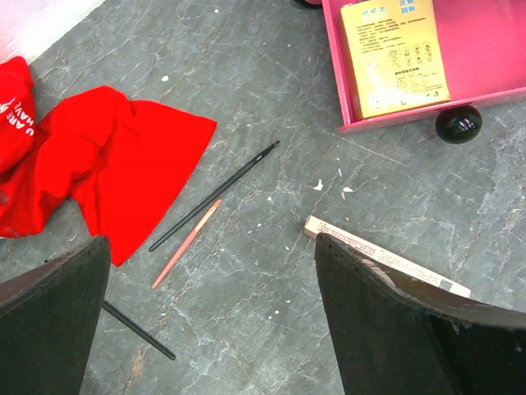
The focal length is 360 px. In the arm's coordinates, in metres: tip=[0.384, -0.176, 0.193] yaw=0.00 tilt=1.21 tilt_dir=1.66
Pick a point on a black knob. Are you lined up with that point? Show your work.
Black knob: at (458, 123)
Going straight down, the gripper lands at: (262, 279)
Offset right in the image ≈ 0.160 m
Offset up in the image ≈ 0.107 m
Image right, in the arm's axes = (cos(yaw), sin(yaw)) = (cos(0.00), sin(0.00)) = (1.000, 0.000)
Image up, in the arm's axes = (-sin(yaw), cos(yaw)) = (0.000, 1.000)
Move = offset right × image right + offset up × image up = 0.160 × (1.000, 0.000) + 0.107 × (0.000, 1.000) = (0.160, 0.107) m
Target = tip + move = (0.384, -0.176) + (0.160, 0.107) = (0.544, -0.069) m
Distance to move = √(0.160² + 0.107²) = 0.192 m
Lined up (within 0.02 m)? 0.192 ≥ 0.02, so no
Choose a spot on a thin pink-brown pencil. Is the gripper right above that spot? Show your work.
Thin pink-brown pencil: at (211, 210)
Going straight down, the gripper lands at: (262, 279)
Offset right in the image ≈ -0.044 m
Offset up in the image ≈ 0.066 m
Image right, in the arm's axes = (cos(yaw), sin(yaw)) = (cos(0.00), sin(0.00)) = (1.000, 0.000)
Image up, in the arm's axes = (-sin(yaw), cos(yaw)) = (0.000, 1.000)
Move = offset right × image right + offset up × image up = -0.044 × (1.000, 0.000) + 0.066 × (0.000, 1.000) = (-0.044, 0.066) m
Target = tip + move = (0.384, -0.176) + (-0.044, 0.066) = (0.340, -0.110) m
Distance to move = √((-0.044)² + 0.066²) = 0.079 m
Lined up (within 0.02 m)? 0.079 ≥ 0.02, so no
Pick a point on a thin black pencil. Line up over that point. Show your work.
Thin black pencil: at (112, 310)
Going straight down, the gripper lands at: (262, 279)
Offset right in the image ≈ -0.141 m
Offset up in the image ≈ -0.024 m
Image right, in the arm's axes = (cos(yaw), sin(yaw)) = (cos(0.00), sin(0.00)) = (1.000, 0.000)
Image up, in the arm's axes = (-sin(yaw), cos(yaw)) = (0.000, 1.000)
Move = offset right × image right + offset up × image up = -0.141 × (1.000, 0.000) + (-0.024) × (0.000, 1.000) = (-0.141, -0.024) m
Target = tip + move = (0.384, -0.176) + (-0.141, -0.024) = (0.243, -0.200) m
Distance to move = √((-0.141)² + (-0.024)²) = 0.143 m
Lined up before the move (within 0.02 m)? 0.143 ≥ 0.02, so no
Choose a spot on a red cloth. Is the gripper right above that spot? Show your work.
Red cloth: at (112, 150)
Going straight down, the gripper lands at: (262, 279)
Offset right in the image ≈ -0.149 m
Offset up in the image ≈ 0.137 m
Image right, in the arm's axes = (cos(yaw), sin(yaw)) = (cos(0.00), sin(0.00)) = (1.000, 0.000)
Image up, in the arm's axes = (-sin(yaw), cos(yaw)) = (0.000, 1.000)
Move = offset right × image right + offset up × image up = -0.149 × (1.000, 0.000) + 0.137 × (0.000, 1.000) = (-0.149, 0.137) m
Target = tip + move = (0.384, -0.176) + (-0.149, 0.137) = (0.235, -0.039) m
Distance to move = √((-0.149)² + 0.137²) = 0.202 m
Lined up (within 0.02 m)? 0.202 ≥ 0.02, so no
